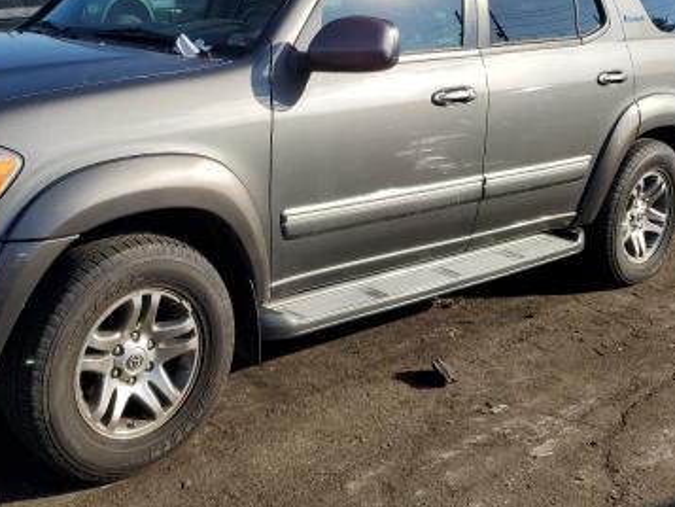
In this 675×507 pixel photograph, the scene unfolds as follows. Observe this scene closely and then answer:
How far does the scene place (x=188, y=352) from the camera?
3.29 meters

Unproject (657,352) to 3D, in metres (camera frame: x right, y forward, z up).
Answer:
(1.40, 4.55, -0.43)

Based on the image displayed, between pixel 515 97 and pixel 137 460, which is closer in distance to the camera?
pixel 137 460

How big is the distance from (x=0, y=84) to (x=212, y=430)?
1.45 meters

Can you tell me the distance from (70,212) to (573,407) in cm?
215

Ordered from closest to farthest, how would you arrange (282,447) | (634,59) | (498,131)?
(282,447) < (498,131) < (634,59)

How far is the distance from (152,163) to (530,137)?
197cm

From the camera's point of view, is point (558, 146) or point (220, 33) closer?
point (220, 33)

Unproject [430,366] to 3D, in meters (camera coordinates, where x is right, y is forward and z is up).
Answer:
(0.38, 4.25, -0.47)

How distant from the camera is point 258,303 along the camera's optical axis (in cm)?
349

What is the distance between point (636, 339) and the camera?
4.70m

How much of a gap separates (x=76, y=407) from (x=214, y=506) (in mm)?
530

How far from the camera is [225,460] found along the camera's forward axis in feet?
11.1

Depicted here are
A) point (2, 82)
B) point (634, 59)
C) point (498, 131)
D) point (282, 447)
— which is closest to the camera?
point (2, 82)

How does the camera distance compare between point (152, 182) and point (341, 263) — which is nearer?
point (152, 182)

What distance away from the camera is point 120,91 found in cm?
302

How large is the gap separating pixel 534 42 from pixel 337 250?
1.46m

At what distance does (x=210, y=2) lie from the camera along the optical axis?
12.3 feet

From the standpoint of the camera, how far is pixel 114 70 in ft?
10.3

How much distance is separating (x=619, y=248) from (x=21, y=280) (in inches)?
131

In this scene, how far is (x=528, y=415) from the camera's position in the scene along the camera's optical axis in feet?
12.7

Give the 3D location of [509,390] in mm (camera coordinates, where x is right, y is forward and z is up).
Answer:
(682, 4081, -543)

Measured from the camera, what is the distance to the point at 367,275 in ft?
12.8
